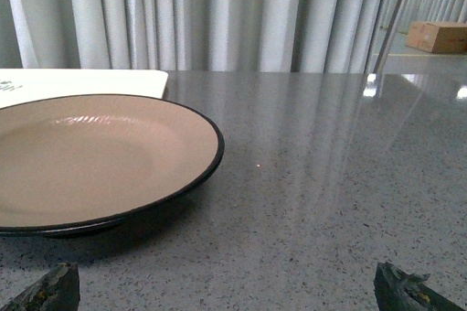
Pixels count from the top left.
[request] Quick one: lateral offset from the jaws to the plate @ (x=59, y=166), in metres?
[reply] Left 0.115 m.
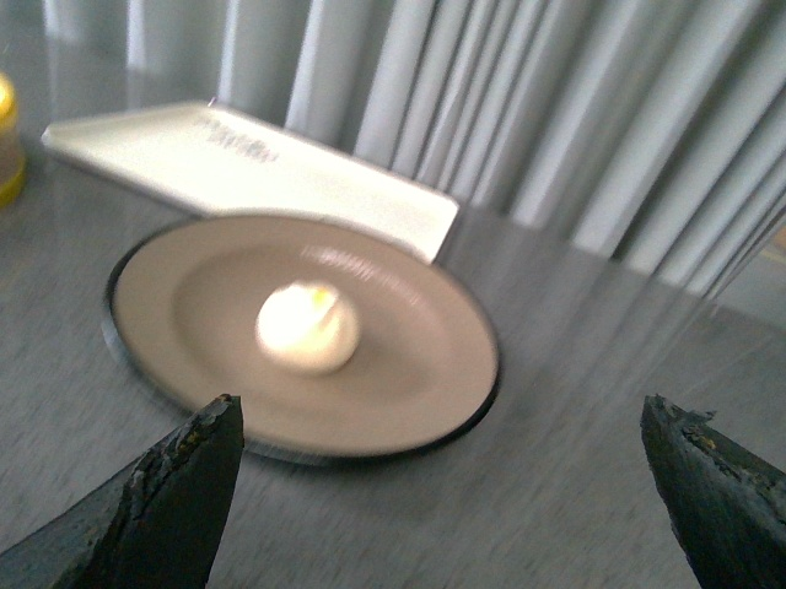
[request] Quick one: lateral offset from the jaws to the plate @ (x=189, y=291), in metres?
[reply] Left 0.127 m.
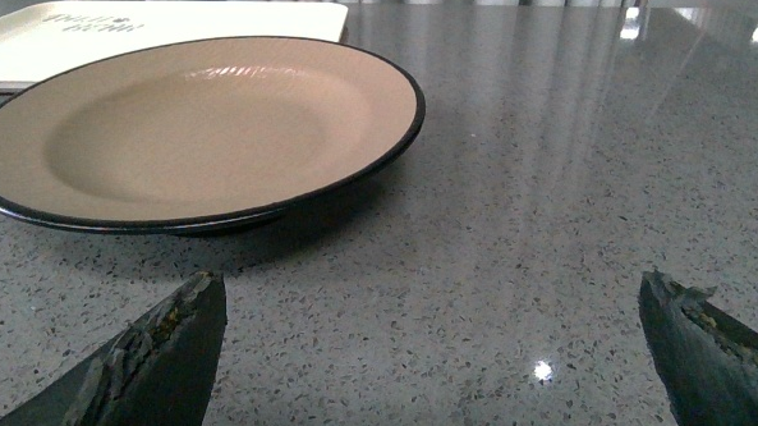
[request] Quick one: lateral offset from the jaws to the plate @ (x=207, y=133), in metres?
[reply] Left 0.111 m.
